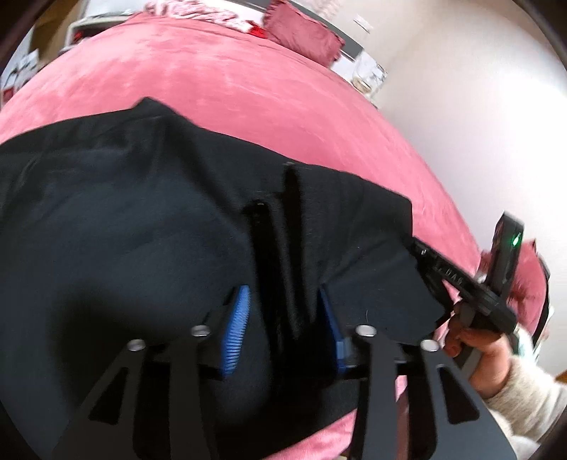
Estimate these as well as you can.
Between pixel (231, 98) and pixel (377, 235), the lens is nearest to pixel (377, 235).
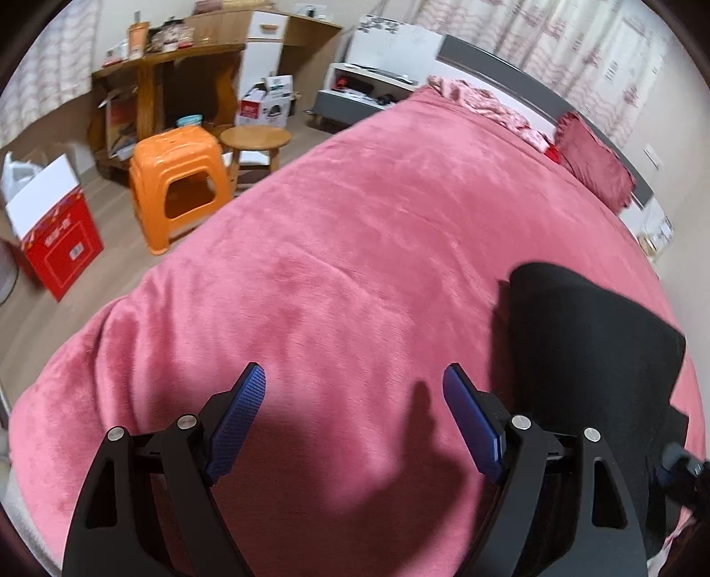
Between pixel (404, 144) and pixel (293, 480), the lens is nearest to pixel (293, 480).
